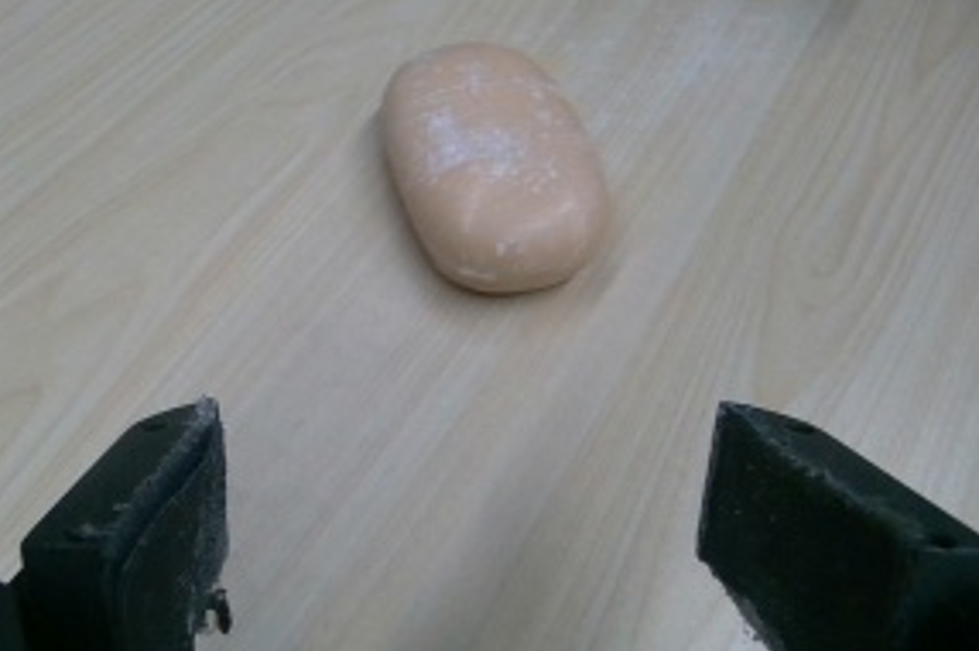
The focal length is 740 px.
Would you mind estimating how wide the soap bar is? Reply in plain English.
Somewhere near 2.2 inches.
